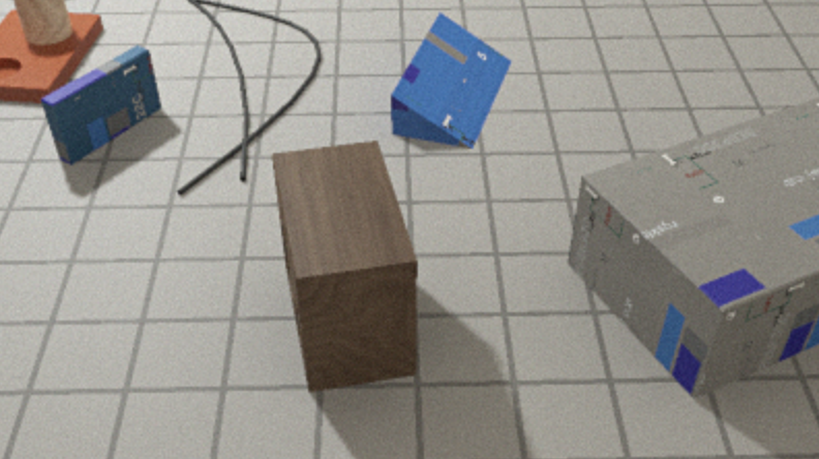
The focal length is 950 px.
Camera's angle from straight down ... 50°
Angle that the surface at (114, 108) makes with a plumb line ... 0°
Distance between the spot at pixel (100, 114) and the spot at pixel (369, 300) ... 0.225 m
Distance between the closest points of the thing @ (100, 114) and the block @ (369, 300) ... 0.142 m
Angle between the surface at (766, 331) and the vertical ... 0°
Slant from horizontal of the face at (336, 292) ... 90°
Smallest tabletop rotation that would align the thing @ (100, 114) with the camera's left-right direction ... 55°
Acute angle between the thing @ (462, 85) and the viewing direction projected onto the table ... 17°
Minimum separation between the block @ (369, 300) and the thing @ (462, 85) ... 0.094 m
